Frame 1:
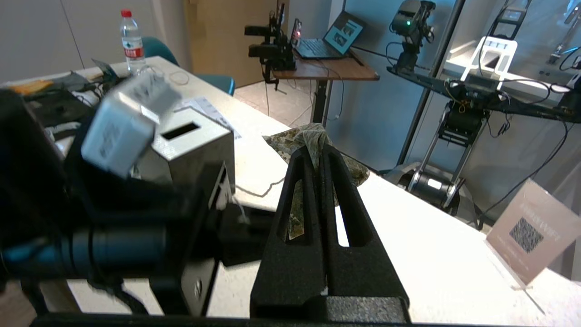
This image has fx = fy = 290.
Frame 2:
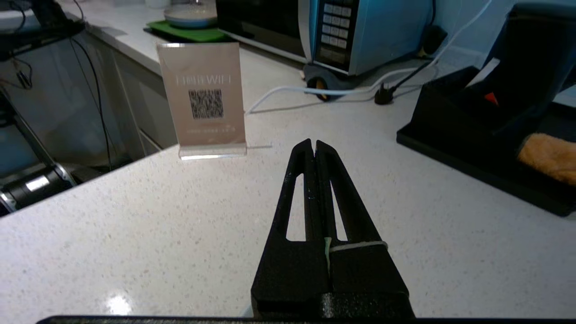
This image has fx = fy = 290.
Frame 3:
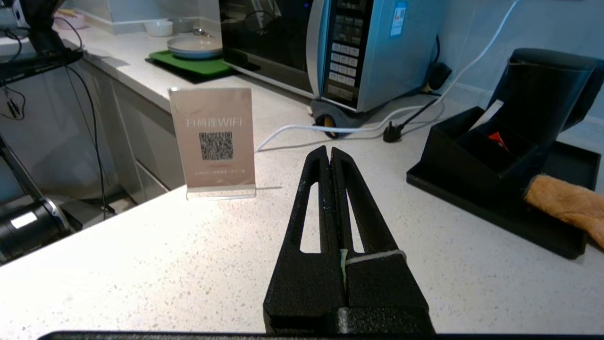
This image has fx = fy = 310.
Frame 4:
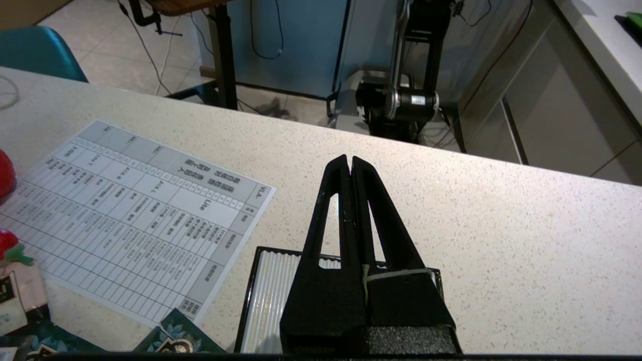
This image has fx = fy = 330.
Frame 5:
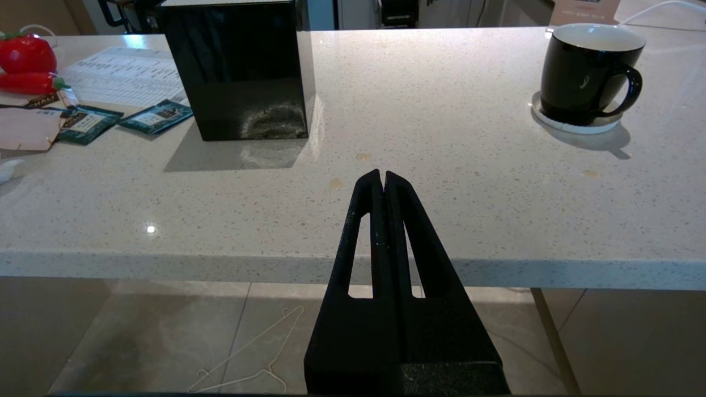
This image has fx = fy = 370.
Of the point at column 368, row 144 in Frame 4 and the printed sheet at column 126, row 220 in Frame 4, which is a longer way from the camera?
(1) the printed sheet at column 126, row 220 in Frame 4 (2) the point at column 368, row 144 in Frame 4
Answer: 2
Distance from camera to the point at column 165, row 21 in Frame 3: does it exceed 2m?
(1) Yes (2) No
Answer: 2
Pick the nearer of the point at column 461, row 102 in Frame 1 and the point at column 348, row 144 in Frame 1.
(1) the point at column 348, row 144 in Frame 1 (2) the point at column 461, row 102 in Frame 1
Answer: 2
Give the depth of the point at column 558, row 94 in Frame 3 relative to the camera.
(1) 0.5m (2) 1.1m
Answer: 1
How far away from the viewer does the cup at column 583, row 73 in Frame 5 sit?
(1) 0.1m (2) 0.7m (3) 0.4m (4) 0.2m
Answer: 3
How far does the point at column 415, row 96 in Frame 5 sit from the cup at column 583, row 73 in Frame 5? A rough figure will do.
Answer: 0.2m.
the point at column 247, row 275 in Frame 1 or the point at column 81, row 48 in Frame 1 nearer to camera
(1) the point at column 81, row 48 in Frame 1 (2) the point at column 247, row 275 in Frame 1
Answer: 2
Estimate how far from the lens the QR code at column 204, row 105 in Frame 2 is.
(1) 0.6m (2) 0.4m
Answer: 2
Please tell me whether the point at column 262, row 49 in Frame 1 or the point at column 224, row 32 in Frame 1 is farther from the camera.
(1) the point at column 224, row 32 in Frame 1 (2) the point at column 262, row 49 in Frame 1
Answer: 1
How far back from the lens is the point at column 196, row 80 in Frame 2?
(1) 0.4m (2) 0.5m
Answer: 1
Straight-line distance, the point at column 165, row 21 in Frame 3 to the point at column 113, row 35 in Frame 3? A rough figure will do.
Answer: 0.2m.
